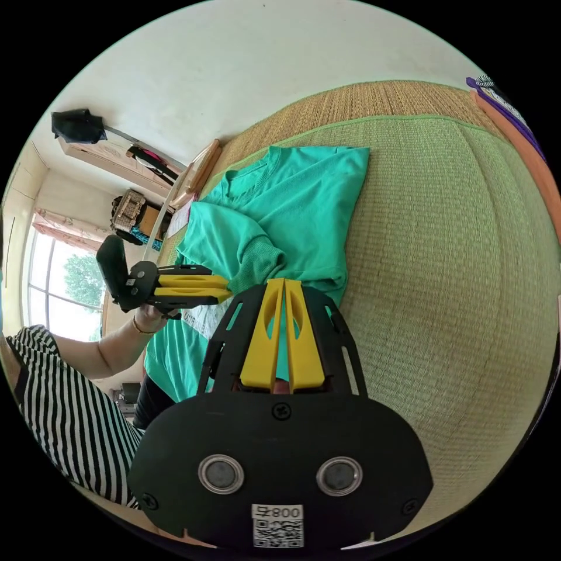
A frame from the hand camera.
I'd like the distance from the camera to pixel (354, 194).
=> Its depth is about 0.205 meters.
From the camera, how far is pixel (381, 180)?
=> I'd say 0.193 meters.
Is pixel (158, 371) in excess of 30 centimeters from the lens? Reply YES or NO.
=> YES
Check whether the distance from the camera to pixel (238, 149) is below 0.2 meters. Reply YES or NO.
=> NO
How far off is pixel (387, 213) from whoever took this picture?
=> It's roughly 0.182 meters from the lens.
